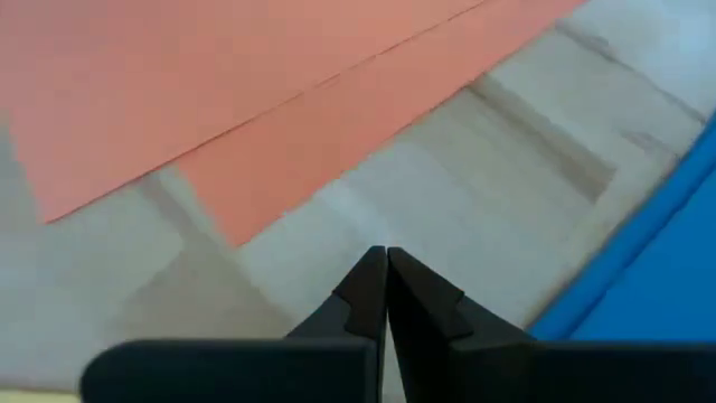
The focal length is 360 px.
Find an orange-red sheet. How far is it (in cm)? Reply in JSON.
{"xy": [257, 171], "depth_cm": 14.3}
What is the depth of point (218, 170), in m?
0.144
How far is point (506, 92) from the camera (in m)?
0.151
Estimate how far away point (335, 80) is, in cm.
15.4
